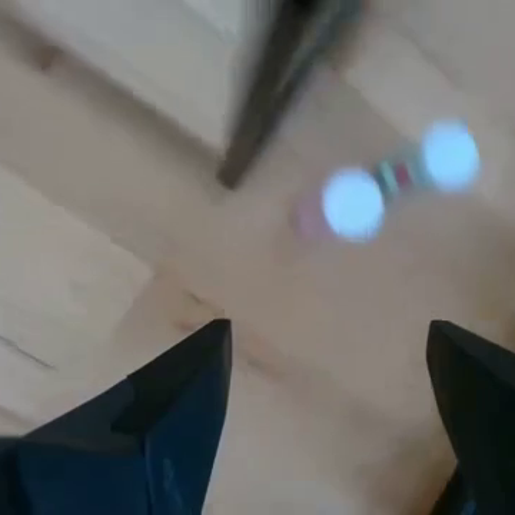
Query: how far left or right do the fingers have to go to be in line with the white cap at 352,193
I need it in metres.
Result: Right by 0.013 metres
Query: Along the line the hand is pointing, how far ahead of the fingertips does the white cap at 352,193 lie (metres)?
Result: 0.094 metres
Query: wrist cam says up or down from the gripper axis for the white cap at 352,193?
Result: Up
